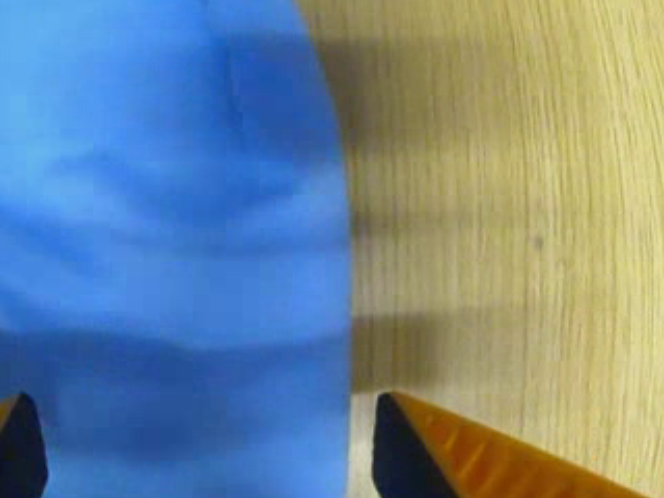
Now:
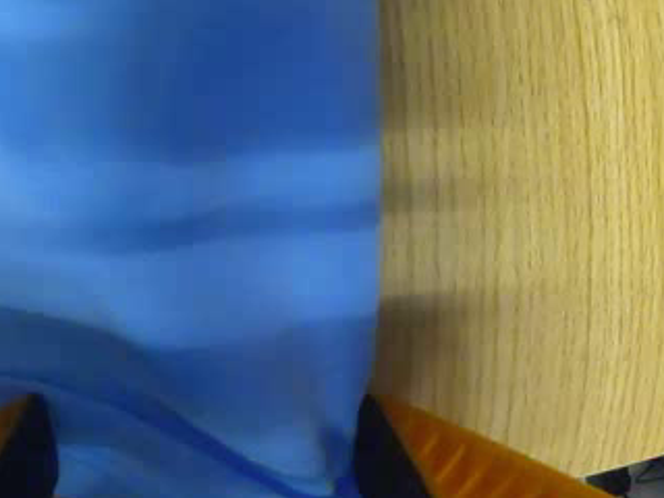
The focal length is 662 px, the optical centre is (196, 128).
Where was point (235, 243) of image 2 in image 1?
[236, 450]
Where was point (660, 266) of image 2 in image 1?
[583, 449]
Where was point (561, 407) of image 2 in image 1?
out of view
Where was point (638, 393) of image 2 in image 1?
out of view
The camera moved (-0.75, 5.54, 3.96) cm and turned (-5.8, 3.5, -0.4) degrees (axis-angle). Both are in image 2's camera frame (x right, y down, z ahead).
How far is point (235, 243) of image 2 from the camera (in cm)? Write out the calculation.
Same point in image 1: (236, 450)
Lens distortion: too large to triangulate
Depth ~ 12.7 cm
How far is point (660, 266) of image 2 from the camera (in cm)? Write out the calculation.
Same point in image 1: (583, 449)
Lens distortion: too large to triangulate
Depth ~ 12.9 cm
